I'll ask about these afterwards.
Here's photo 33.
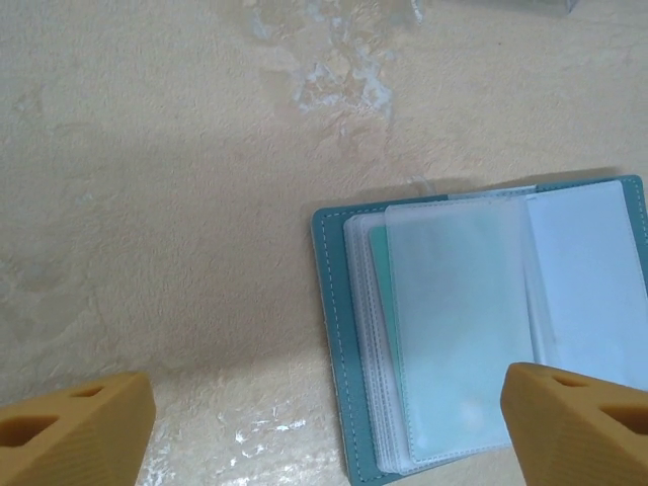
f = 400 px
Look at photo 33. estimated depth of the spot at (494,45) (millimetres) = 179
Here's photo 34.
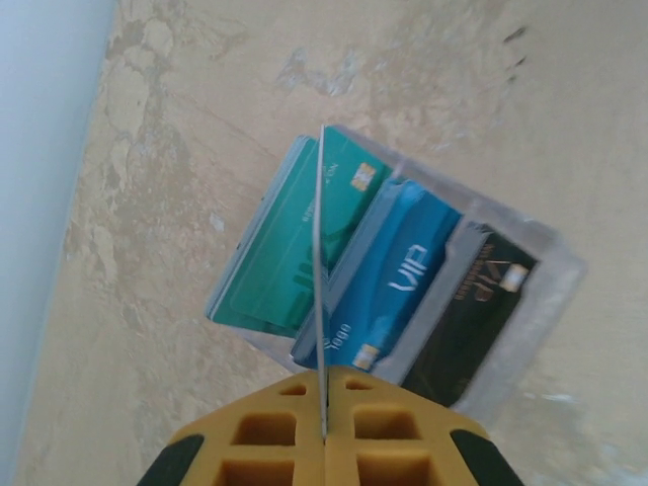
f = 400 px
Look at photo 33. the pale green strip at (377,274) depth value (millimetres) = 143
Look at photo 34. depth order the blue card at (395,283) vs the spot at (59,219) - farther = spot at (59,219)
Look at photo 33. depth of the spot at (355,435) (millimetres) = 143
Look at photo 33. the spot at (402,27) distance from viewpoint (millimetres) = 167
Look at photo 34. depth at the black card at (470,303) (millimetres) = 155
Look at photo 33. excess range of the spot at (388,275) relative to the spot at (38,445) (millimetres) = 82
